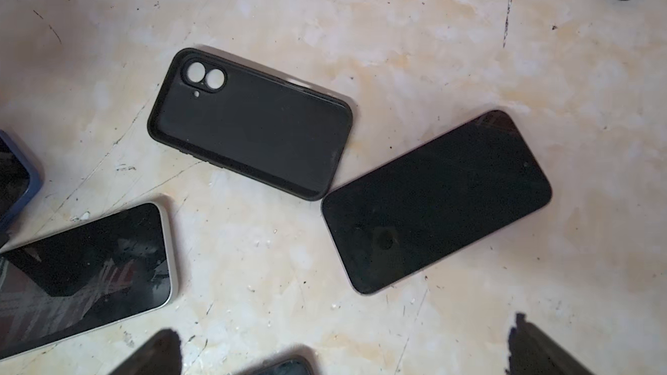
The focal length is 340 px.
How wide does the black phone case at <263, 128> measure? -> 7.5 cm.
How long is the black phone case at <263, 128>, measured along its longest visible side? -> 15.4 cm.
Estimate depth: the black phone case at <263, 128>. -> 25.8 cm.
